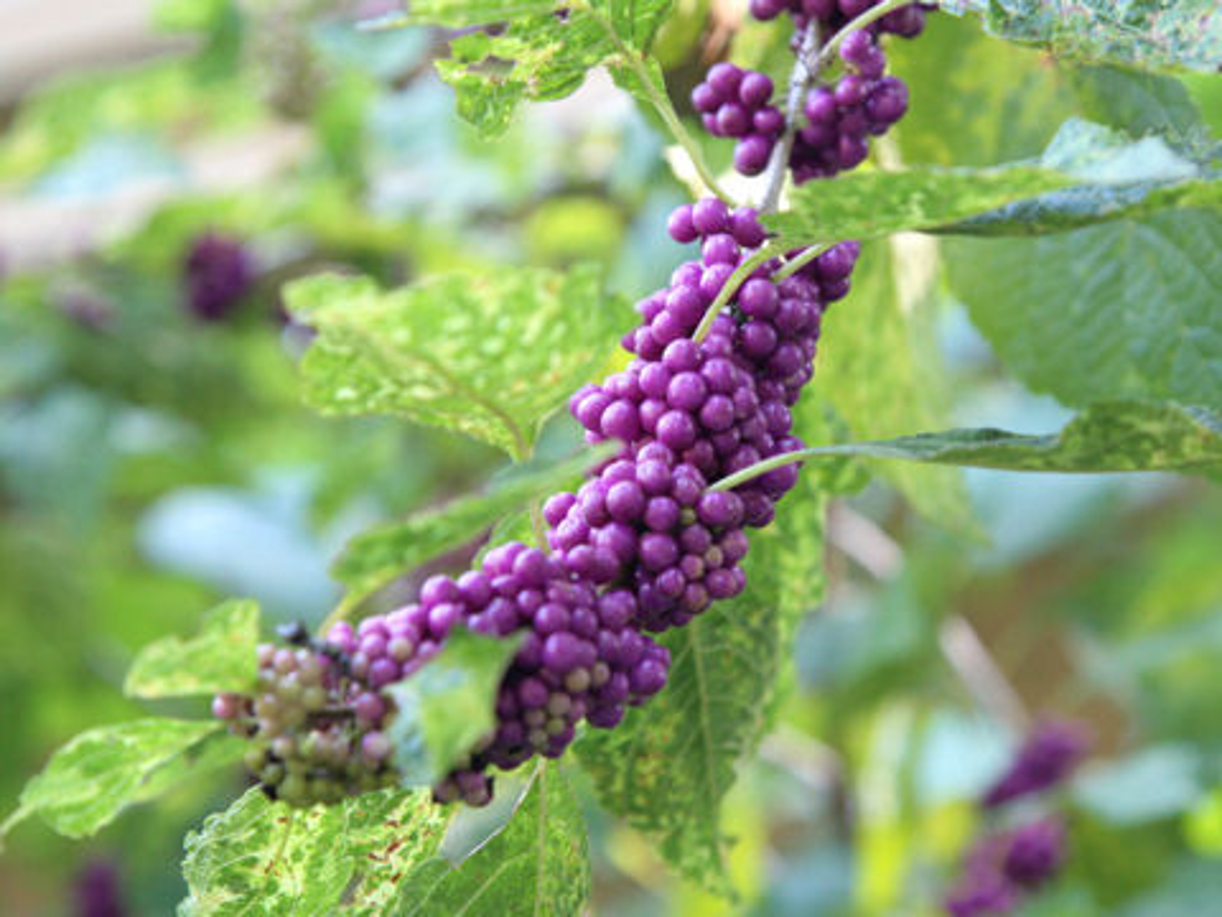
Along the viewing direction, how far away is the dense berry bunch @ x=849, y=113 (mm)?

268 mm from the camera.

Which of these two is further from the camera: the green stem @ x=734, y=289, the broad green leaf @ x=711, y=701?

The broad green leaf is further.

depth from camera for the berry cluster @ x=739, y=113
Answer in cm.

Close to 27.2 cm.

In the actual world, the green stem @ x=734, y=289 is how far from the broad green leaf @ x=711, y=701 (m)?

0.062 m or so.

